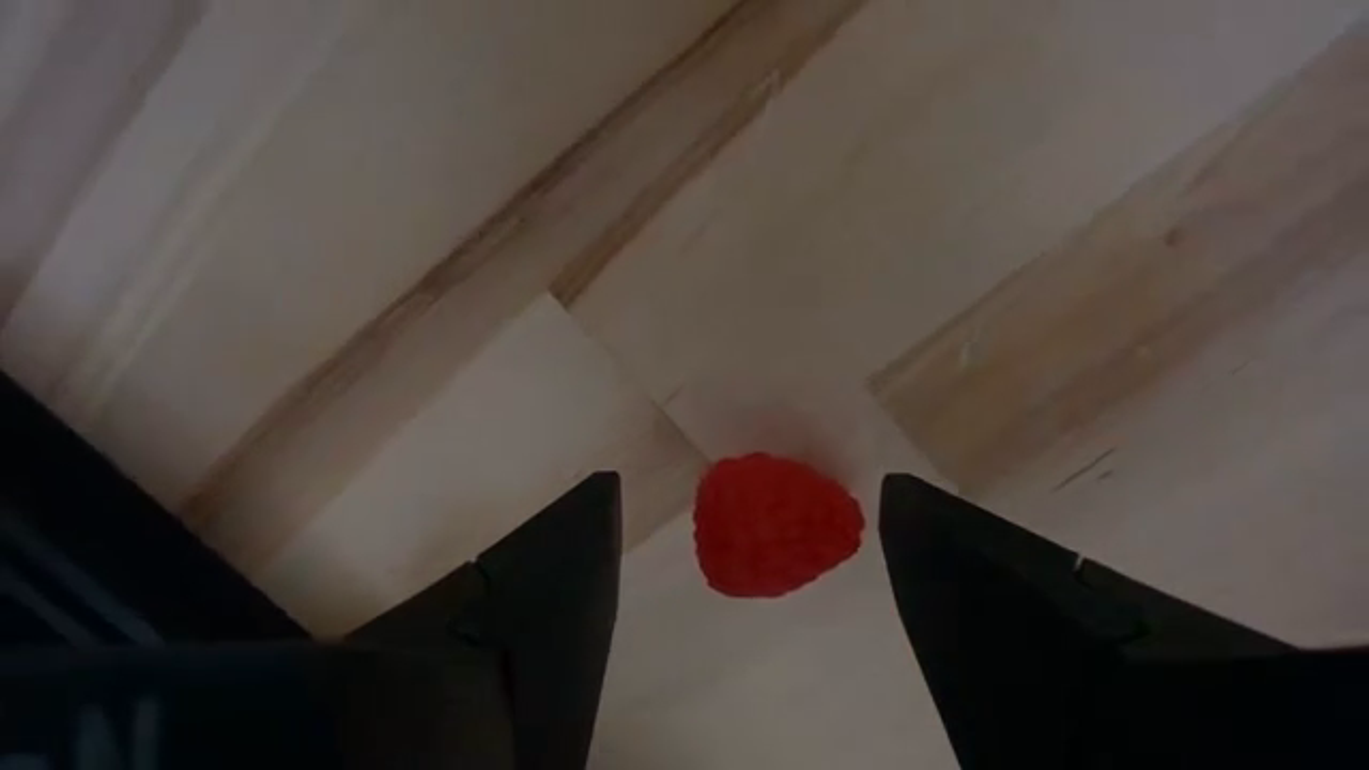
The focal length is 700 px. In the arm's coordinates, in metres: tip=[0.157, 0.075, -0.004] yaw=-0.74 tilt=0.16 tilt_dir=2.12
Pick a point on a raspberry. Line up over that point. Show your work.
Raspberry: at (779, 525)
Where the gripper would land: (753, 512)
Error right in the picture ≈ 0.004 m
Error up in the picture ≈ 0.000 m
Picture right, in the arm's axes = (cos(yaw), sin(yaw)) = (cos(-0.74), sin(-0.74)) = (0.738, -0.674)
Picture up, in the arm's axes = (-sin(yaw), cos(yaw)) = (0.674, 0.738)
Move = error right · picture right + error up · picture up = 0.004 · (0.738, -0.674) + 0.000 · (0.674, 0.738) = (0.003, -0.003) m
Goal = tip + move = (0.157, 0.075) + (0.003, -0.003) = (0.160, 0.072) m
Distance to move = √(0.003² + (-0.003)²) = 0.004 m
Lined up to begin with (within 0.02 m)? 0.004 < 0.02, so yes
